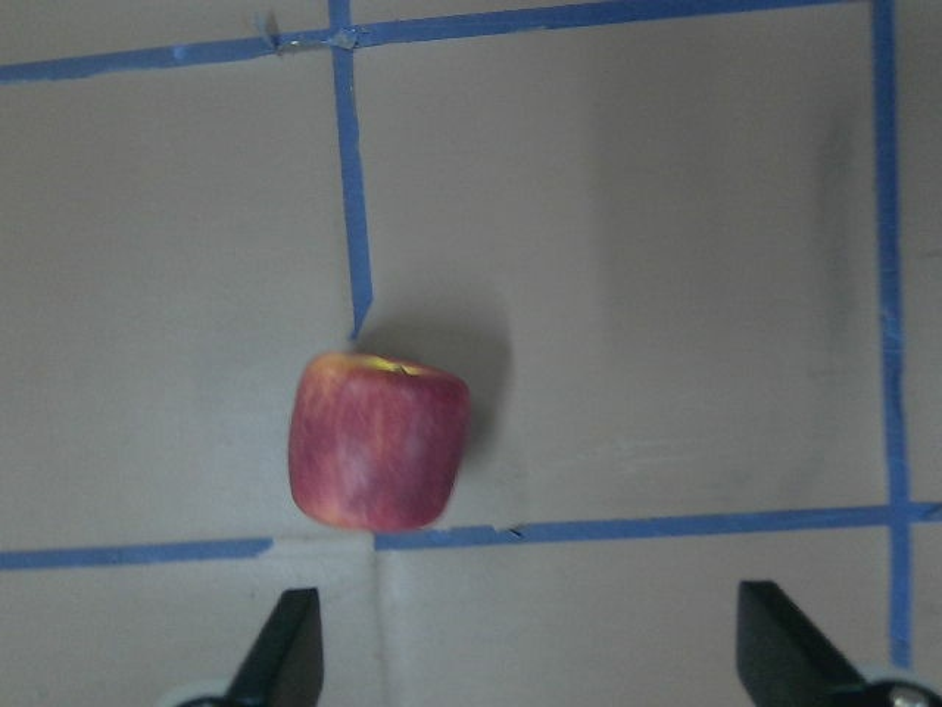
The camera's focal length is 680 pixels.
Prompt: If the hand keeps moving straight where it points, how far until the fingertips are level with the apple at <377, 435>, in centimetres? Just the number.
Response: 12.7

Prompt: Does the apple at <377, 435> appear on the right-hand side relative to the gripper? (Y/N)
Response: N

